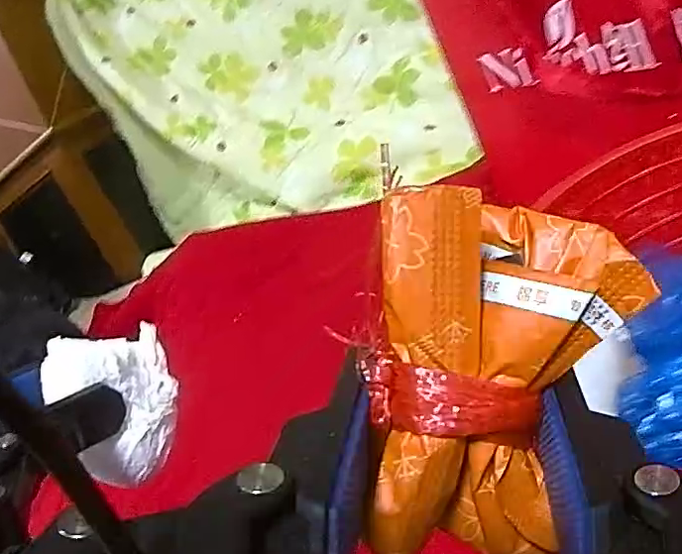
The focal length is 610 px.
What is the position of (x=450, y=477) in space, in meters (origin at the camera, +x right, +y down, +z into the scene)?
(0.018, 0.035, 0.102)

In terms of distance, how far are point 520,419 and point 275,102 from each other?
1171 mm

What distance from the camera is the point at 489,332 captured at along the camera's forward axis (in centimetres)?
10.5

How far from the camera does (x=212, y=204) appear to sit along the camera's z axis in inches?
54.08

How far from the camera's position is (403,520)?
9.9cm

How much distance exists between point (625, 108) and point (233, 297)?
0.680 metres

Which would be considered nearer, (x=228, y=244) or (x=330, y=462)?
(x=330, y=462)

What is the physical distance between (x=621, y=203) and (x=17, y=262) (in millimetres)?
1313

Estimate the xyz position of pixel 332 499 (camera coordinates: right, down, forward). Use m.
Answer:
(-0.002, 0.032, 0.083)

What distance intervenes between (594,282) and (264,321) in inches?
28.89

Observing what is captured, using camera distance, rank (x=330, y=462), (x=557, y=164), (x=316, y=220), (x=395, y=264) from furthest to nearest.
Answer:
(x=316, y=220)
(x=557, y=164)
(x=395, y=264)
(x=330, y=462)

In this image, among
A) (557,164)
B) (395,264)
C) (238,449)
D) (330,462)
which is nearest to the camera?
(330,462)

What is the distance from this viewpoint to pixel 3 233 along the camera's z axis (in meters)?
1.376

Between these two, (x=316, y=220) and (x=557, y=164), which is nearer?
(x=557, y=164)

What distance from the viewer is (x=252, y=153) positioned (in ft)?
3.830

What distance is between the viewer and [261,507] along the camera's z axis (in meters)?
0.079

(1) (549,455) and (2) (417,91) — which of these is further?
(2) (417,91)

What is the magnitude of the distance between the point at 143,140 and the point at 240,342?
755mm

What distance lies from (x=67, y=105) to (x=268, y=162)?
552mm

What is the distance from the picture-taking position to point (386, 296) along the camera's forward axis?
11.2 cm

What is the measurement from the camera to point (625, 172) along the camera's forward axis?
321mm

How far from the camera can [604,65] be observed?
1.266 ft

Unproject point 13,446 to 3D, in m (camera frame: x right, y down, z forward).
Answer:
(-0.096, 0.051, 0.154)
